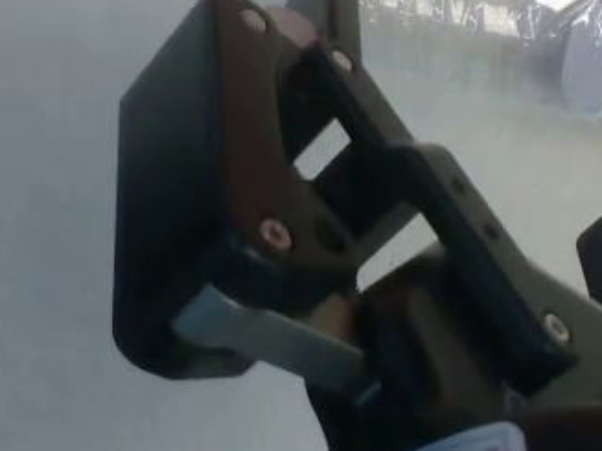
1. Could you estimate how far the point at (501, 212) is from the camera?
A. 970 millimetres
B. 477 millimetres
B.
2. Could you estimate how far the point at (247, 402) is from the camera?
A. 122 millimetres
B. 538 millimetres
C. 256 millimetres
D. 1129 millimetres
B.
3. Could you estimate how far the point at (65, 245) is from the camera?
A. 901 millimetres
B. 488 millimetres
B.
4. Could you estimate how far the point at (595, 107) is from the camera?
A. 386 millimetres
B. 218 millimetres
A.
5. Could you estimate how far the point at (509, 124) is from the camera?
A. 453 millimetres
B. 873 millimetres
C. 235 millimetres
A.
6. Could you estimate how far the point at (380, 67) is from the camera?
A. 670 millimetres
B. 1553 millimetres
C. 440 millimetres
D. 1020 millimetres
C.
